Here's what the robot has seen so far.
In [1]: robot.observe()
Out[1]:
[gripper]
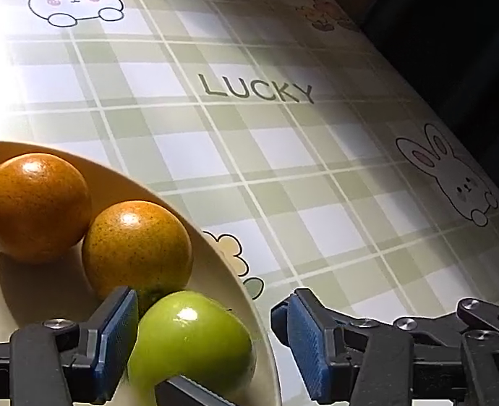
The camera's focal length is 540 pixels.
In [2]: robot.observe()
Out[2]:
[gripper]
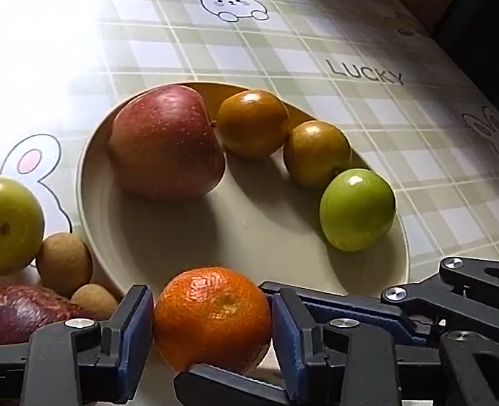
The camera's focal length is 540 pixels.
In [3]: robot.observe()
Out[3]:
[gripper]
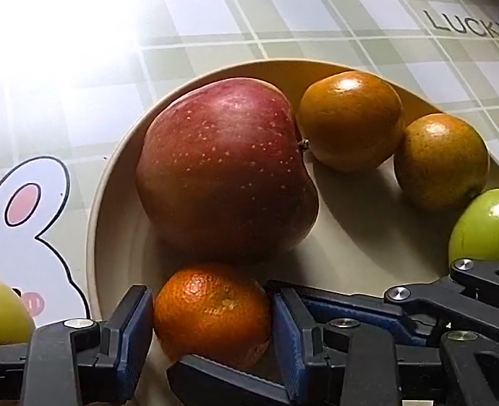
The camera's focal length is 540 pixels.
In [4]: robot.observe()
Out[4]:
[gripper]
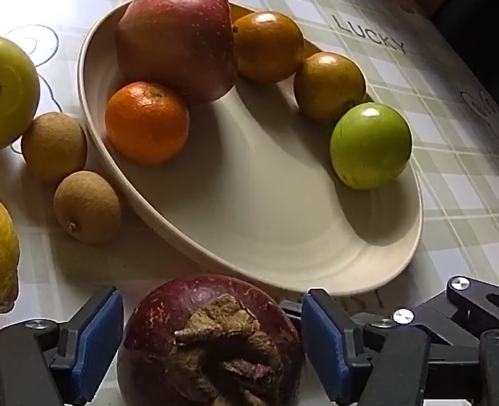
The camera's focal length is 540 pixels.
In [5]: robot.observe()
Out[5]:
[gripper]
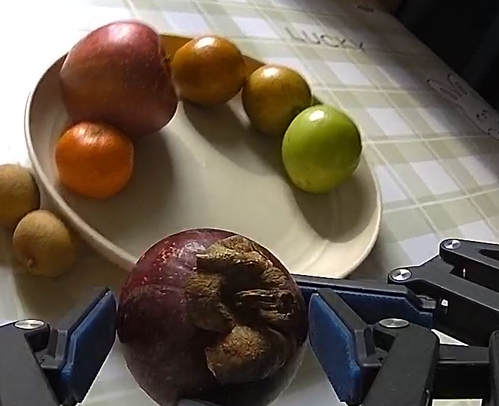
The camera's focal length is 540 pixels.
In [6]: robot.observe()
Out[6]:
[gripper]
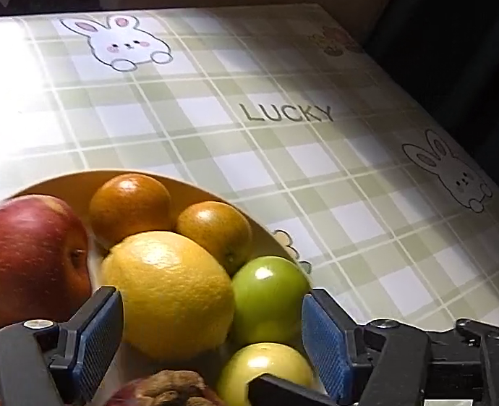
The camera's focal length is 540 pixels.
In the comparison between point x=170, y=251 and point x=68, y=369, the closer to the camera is point x=68, y=369.
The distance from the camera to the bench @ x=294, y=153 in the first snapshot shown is 33.7 cm.
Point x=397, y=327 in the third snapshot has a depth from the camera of 15.6 cm.
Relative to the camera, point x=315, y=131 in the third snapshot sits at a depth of 22.2 cm.
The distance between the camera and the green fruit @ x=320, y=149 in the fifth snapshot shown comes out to 29.5 cm.
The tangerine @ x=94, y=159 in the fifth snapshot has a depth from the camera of 23.6 cm.
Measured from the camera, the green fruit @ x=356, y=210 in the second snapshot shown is 30.8 cm away.
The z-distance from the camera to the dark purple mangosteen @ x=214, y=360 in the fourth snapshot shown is 13.1 cm.
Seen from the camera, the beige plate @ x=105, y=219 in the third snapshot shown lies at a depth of 17.4 cm.
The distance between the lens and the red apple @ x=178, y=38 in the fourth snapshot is 23.2 cm.
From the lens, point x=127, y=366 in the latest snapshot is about 24.8 cm away.
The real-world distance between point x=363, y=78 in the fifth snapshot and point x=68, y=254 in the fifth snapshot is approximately 33.5 cm.
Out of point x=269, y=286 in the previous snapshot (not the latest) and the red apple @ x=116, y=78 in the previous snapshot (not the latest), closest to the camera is point x=269, y=286 in the previous snapshot (not the latest).
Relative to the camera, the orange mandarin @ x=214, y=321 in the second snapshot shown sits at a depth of 14.3 cm.
